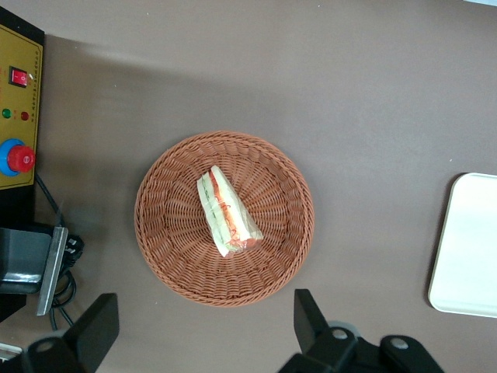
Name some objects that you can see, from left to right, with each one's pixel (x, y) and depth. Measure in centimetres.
- yellow control box: [21, 57], 45.7 cm
- brown wicker basket: [173, 236], 54.0 cm
- wrapped sandwich: [233, 230], 42.9 cm
- white plastic tray: [464, 280], 56.2 cm

